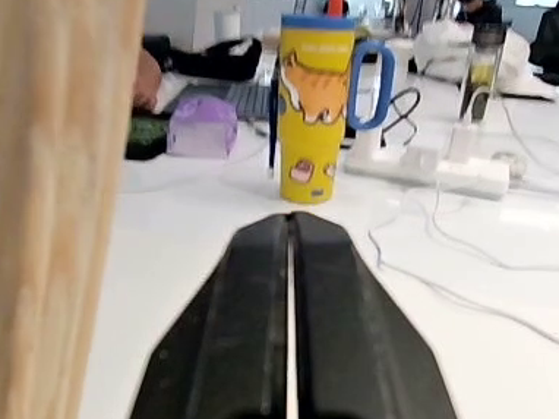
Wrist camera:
Determine the length of the yellow cup. Use mm. Digits only. Answer: 206
Set the gripper width for the yellow cup: how wide is it, in mm? Digits only. Answer: 76
Distance of the yellow cup from the lens, in mm? Digits only. Answer: 496
